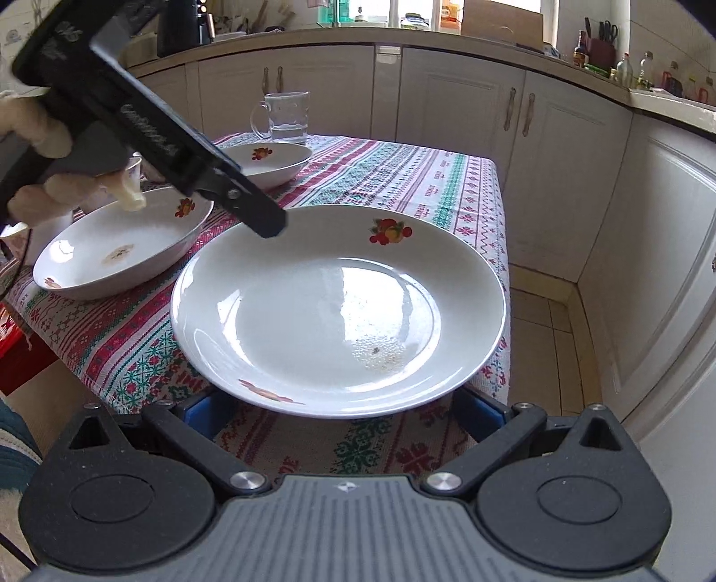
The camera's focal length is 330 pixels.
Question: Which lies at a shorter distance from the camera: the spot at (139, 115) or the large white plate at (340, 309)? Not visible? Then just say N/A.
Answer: Of the spot at (139, 115) and the large white plate at (340, 309), nearest the camera position is the spot at (139, 115).

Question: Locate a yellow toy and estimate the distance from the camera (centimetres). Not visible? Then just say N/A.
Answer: N/A

